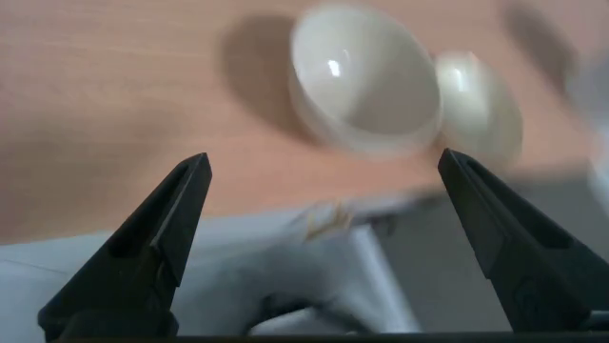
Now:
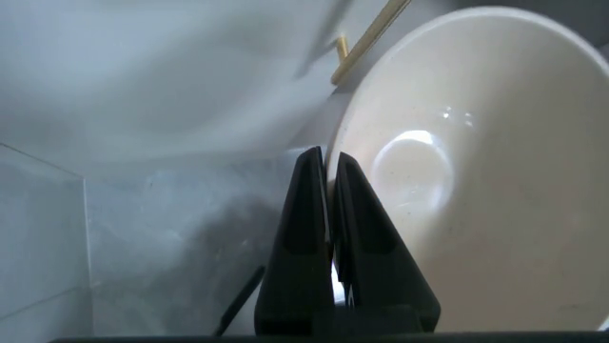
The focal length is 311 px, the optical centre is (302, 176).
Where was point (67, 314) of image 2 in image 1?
out of view
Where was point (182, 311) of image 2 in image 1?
out of view
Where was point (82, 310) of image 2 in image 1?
out of view
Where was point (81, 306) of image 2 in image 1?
out of view
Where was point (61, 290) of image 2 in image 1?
out of view
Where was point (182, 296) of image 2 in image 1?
out of view
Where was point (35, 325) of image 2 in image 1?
out of view
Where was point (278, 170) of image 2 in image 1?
[261, 244]
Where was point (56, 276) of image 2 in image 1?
out of view
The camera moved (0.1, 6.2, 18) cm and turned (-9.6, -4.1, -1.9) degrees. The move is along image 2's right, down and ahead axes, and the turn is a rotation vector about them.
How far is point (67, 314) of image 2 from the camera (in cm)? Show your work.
In image 1: out of view, so can't triangulate
Estimated depth ≈ 53.7 cm
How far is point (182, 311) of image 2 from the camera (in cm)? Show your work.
In image 1: out of view, so can't triangulate
Estimated depth ≈ 71.8 cm
